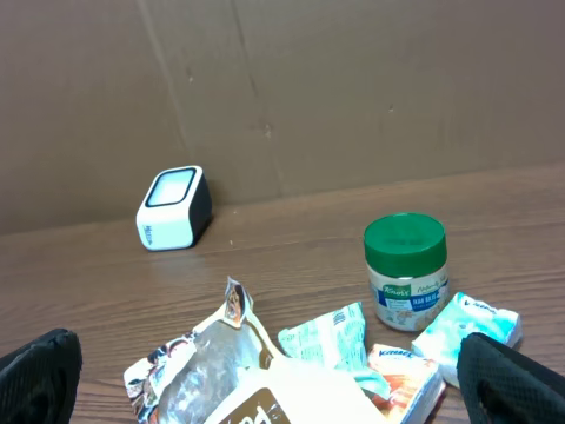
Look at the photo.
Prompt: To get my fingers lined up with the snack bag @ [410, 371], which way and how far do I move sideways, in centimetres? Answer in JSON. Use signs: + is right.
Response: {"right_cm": 9.2}

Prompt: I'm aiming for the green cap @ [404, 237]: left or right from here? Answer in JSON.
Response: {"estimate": "right"}

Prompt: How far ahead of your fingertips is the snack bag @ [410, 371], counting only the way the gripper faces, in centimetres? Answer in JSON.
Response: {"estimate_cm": 12.2}

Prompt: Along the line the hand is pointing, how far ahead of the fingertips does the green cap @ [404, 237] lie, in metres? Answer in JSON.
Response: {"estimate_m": 0.207}

